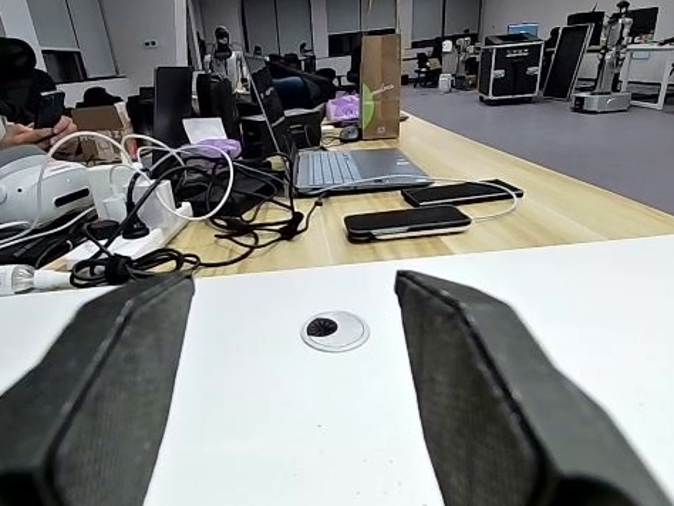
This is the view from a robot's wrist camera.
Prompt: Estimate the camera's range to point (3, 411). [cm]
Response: 5.1 centimeters.

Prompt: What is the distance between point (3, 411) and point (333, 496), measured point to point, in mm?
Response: 212 millimeters.

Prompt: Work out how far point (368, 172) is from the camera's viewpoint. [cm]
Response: 86.0 centimeters.

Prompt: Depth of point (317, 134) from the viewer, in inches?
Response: 50.0 inches.

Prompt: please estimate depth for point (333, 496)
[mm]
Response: 228 millimeters.

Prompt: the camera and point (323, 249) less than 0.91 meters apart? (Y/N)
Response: Y.

